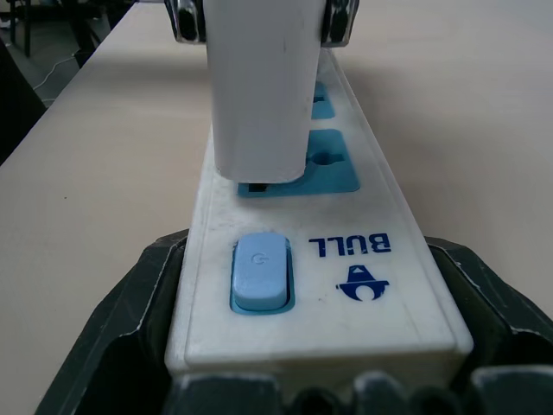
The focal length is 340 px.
The straight-line distance between the spot at pixel (39,242) and the long white plastic power strip at (325,285) is 12.4 cm.
Of the long white plastic power strip at (325,285) and the spot at pixel (275,188), the shallower in depth is the long white plastic power strip at (325,285).
From the lens, the spot at pixel (252,111) is about 7.0 cm away.
The camera sees the spot at pixel (39,242) at a depth of 13.6 cm.
The range from the camera to the spot at pixel (310,95) is 7.2 cm.
From the lens, the spot at pixel (237,33) is about 6.2 cm away.
The distance separating the spot at pixel (281,231) and the spot at pixel (310,95) is roughly 3.0 cm.
Relative to the camera, the spot at pixel (274,312) sits at a depth of 6.5 cm.
